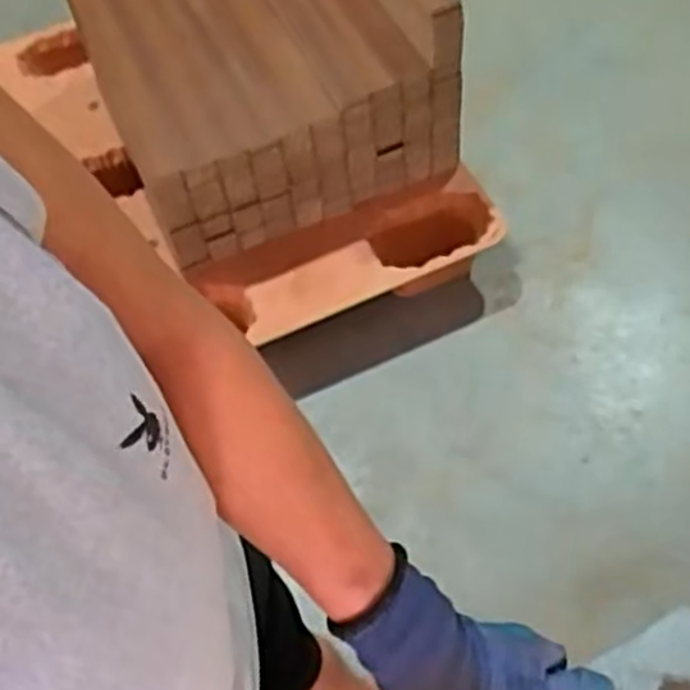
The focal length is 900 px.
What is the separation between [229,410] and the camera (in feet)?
1.46

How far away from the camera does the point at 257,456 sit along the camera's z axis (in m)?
0.45

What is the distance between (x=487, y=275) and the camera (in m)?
1.79

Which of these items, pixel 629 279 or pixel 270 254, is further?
pixel 629 279

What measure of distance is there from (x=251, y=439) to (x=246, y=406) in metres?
0.02

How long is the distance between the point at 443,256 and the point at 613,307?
1.234ft

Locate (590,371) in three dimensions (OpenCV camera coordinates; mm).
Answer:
(462, 50, 1687)

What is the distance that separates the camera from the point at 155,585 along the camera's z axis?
328 mm

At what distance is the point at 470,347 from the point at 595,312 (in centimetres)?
25.6

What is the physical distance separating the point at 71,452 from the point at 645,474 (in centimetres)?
143.1

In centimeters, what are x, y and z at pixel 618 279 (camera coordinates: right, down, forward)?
(55.9, -13.4, 182.0)

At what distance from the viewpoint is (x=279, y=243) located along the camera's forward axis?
166.8 cm

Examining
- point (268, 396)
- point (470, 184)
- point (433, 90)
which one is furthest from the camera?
point (470, 184)

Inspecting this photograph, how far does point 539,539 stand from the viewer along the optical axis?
1.53m

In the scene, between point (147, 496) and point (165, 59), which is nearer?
point (147, 496)

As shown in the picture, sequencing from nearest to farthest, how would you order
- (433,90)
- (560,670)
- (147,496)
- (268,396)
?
1. (147,496)
2. (268,396)
3. (560,670)
4. (433,90)

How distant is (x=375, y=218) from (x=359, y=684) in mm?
836

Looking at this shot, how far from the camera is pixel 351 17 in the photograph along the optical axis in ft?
5.28

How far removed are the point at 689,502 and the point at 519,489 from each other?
0.28 m

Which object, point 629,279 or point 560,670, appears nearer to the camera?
point 560,670

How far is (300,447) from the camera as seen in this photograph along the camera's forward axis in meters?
0.47

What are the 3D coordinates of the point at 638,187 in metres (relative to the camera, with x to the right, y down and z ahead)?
(0.678, -0.365, 2.051)

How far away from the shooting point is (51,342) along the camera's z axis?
0.28m
